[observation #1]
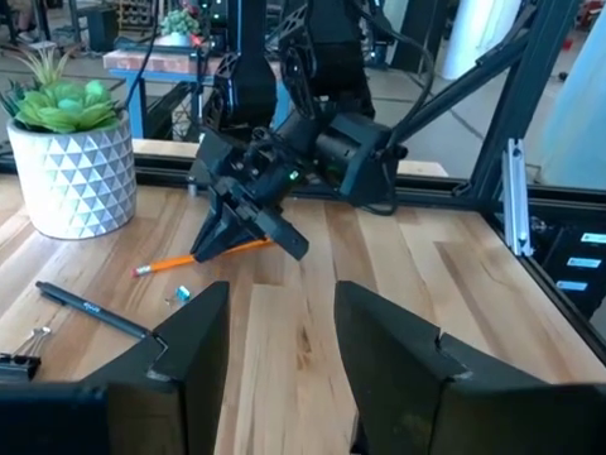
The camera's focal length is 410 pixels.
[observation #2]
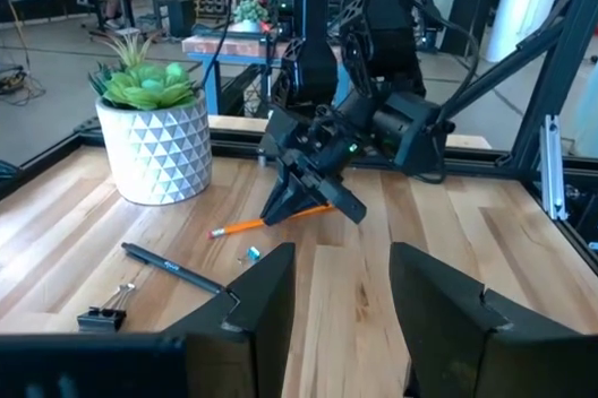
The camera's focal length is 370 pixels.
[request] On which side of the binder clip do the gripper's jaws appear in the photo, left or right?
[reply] right
